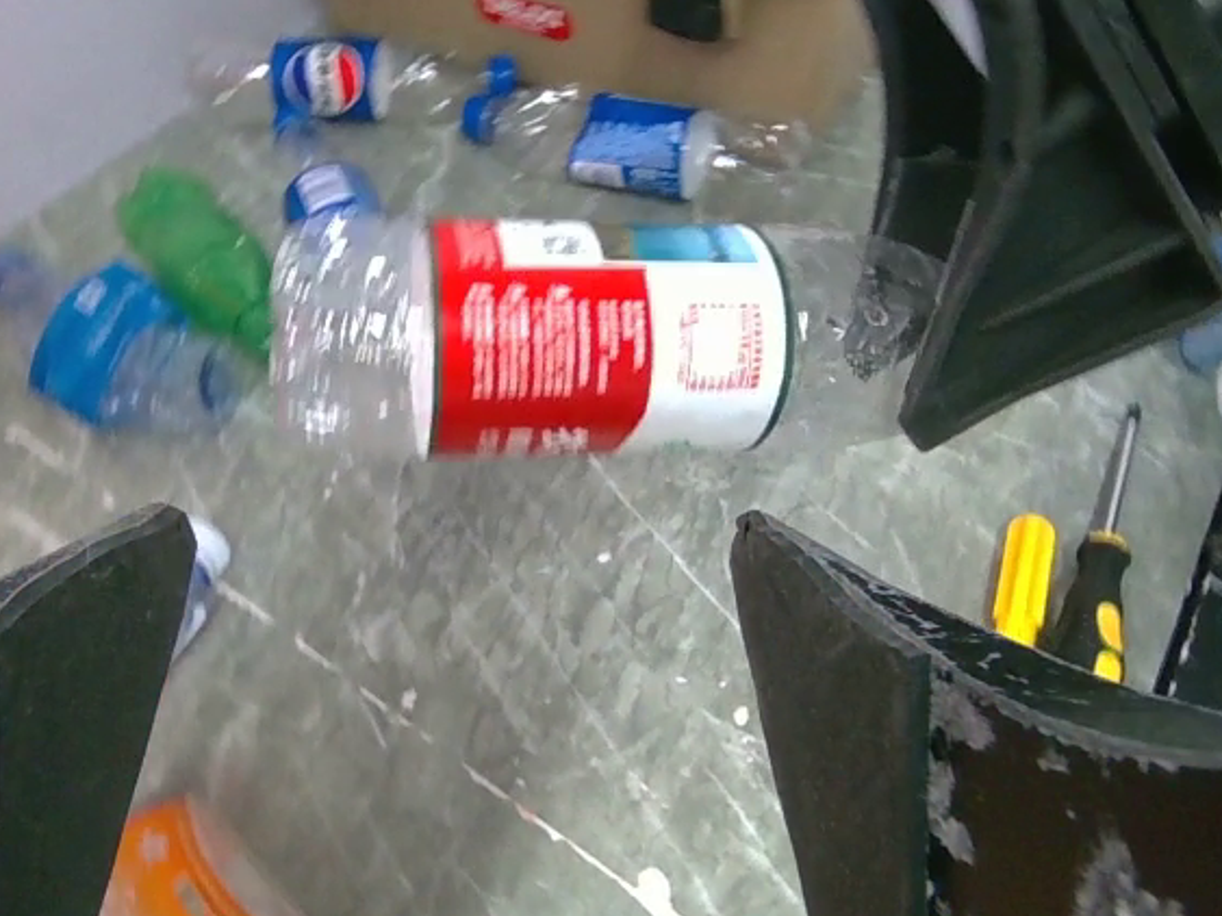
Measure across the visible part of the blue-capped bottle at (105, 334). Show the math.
Real size ≈ 8.5 cm
Opposite edges: (48, 397), (153, 282)
Size in pixels = √((153 − 48)² + (397 − 282)²) = 156 px
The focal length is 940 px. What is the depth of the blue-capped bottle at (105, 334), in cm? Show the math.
Distance from the camera = focal length × real size ÷ size in pixels = 940 × 8.5 ÷ 156 = 51.2 cm
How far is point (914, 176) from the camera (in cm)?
27.0
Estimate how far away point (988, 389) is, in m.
0.25
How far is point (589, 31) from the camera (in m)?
0.62
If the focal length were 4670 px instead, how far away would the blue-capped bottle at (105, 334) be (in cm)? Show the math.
Distance from the camera = focal length × real size ÷ size in pixels = 4670 × 8.5 ÷ 156 = 254.5 cm
